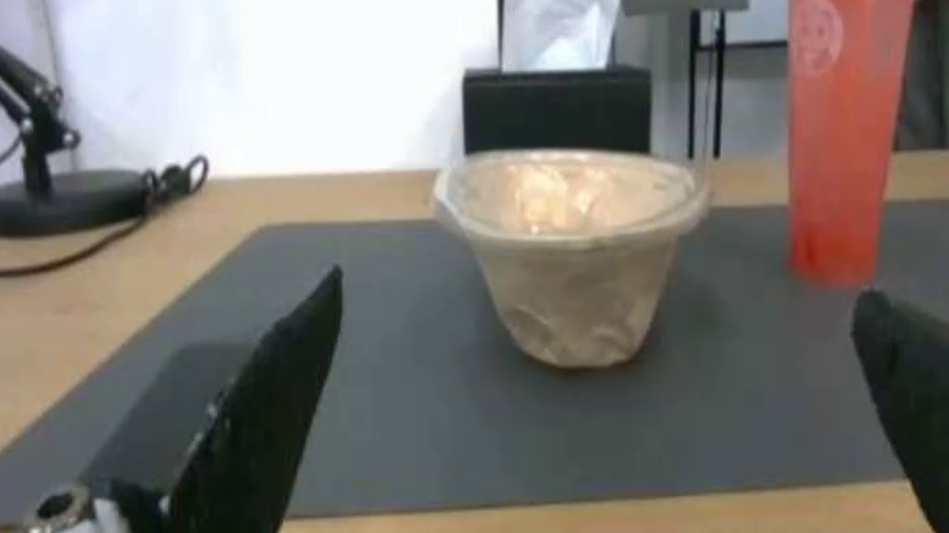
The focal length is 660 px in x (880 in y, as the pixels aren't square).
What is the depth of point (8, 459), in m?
0.292
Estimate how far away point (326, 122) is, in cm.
82.6
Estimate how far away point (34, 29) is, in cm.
76.0
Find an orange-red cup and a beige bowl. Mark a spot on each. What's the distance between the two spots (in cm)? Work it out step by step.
Orange-red cup: pixel (851, 93), depth ~ 40.6 cm
Beige bowl: pixel (568, 258), depth ~ 28.3 cm
Offset in the image plane ~ 19.8 cm
Depth offset = 40.6 - 28.3 = 12.3 cm
Straight-line distance = sqrt(offset in the image plane**2 + depth offset**2) = sqrt(19.8**2 + 12.3**2) = 23.3 cm
